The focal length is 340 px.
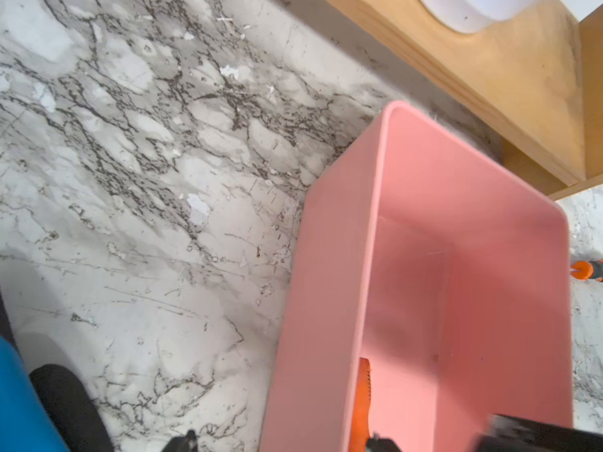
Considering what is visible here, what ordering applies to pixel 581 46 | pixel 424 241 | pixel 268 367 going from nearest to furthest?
1. pixel 268 367
2. pixel 424 241
3. pixel 581 46

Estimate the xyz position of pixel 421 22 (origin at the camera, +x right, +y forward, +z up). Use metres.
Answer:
(0.067, 0.210, 0.107)

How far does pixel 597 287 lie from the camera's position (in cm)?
42.1

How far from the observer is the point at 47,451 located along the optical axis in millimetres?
111

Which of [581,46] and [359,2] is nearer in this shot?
[359,2]

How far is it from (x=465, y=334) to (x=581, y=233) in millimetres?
287

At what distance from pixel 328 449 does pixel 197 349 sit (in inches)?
3.58

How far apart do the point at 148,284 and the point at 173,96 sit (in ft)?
0.345

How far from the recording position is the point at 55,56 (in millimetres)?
176

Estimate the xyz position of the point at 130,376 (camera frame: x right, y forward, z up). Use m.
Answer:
(-0.086, 0.160, -0.071)

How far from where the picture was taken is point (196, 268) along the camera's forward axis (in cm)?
18.9

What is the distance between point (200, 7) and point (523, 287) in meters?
0.264

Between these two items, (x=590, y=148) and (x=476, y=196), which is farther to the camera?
(x=590, y=148)

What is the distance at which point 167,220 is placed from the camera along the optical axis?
0.187m

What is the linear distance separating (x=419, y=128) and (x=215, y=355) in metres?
0.154

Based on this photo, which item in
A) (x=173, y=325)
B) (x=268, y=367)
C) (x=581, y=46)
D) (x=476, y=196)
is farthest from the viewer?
(x=581, y=46)

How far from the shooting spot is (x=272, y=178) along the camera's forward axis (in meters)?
0.227

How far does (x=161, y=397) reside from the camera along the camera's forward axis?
16.5 centimetres

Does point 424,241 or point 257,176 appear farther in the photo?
point 424,241

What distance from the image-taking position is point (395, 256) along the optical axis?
0.255 meters

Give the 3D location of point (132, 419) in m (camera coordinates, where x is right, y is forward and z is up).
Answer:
(-0.084, 0.157, -0.090)

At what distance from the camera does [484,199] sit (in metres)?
0.224

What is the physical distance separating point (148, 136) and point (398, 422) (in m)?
0.232
